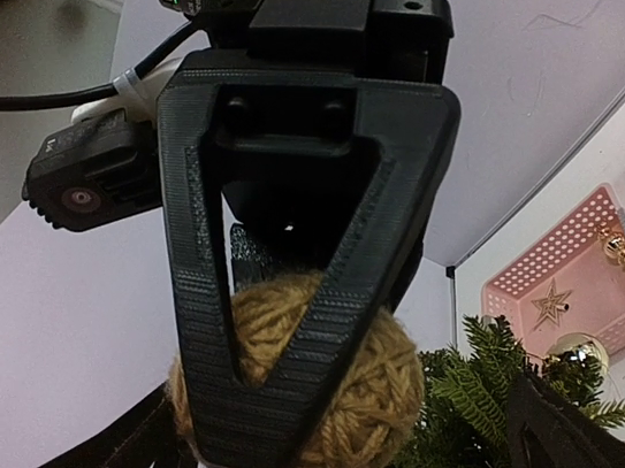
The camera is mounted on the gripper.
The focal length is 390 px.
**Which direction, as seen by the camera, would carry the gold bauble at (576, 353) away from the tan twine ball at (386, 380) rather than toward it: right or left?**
right

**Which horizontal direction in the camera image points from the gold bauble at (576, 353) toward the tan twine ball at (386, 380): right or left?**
left

